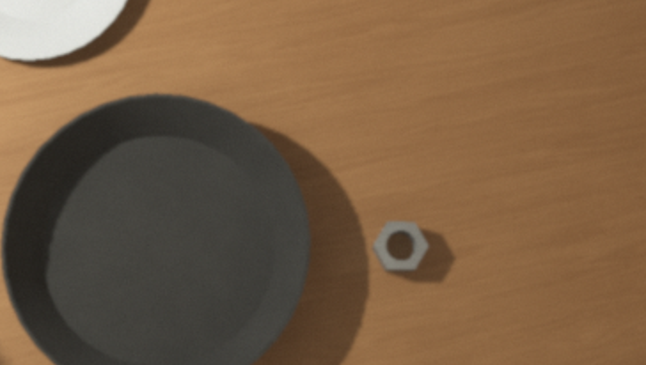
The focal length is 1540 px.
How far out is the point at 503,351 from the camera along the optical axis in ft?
4.127

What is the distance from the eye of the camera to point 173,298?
1.246 metres

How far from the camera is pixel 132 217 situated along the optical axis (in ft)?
4.118

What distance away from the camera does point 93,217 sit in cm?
125.3

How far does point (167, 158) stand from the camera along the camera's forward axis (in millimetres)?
1264

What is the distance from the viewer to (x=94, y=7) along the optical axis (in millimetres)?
1273

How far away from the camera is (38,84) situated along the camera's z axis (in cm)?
127.2

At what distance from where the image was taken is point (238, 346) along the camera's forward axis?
1229mm

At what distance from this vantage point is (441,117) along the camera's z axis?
50.64 inches

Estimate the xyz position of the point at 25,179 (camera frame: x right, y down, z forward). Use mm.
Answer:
(-233, -2, 1217)
